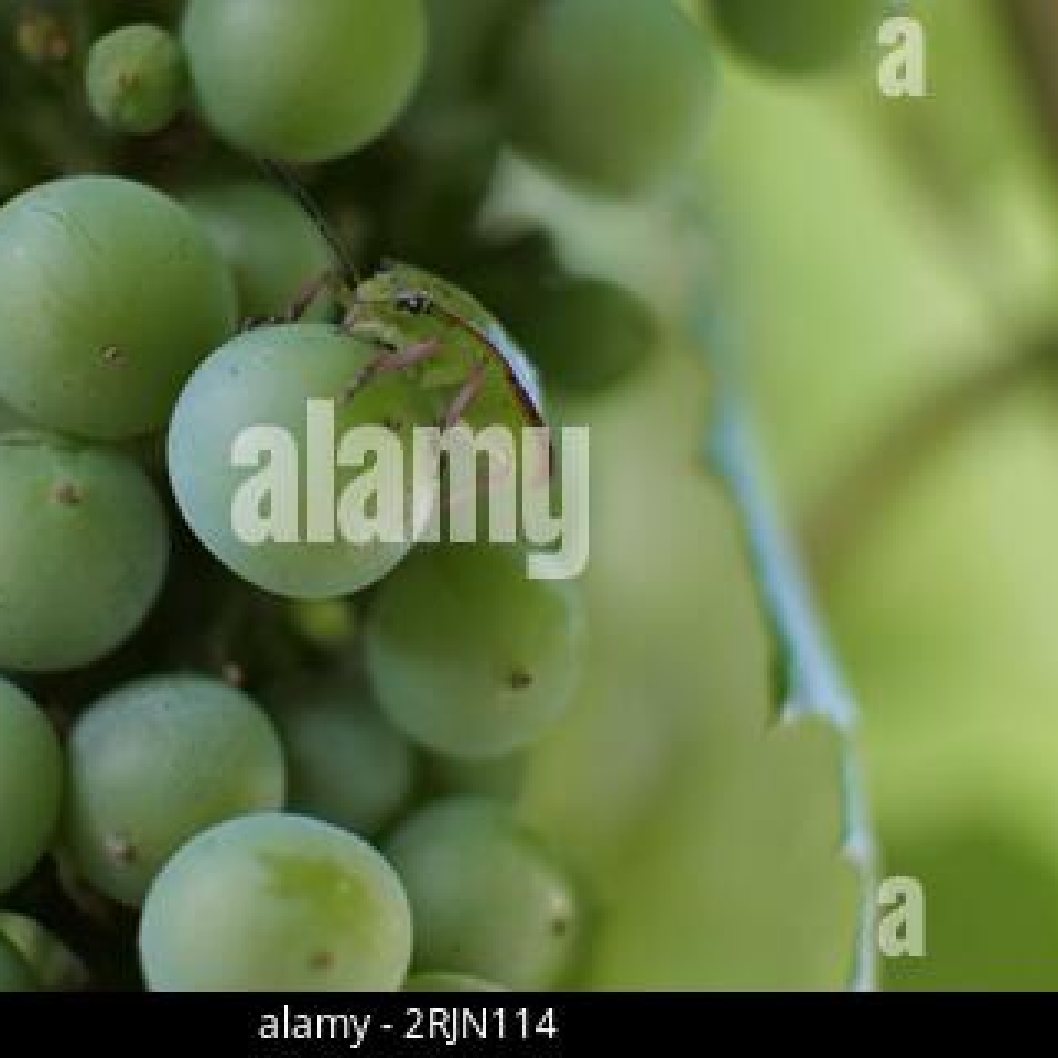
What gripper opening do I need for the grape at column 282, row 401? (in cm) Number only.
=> 1.2
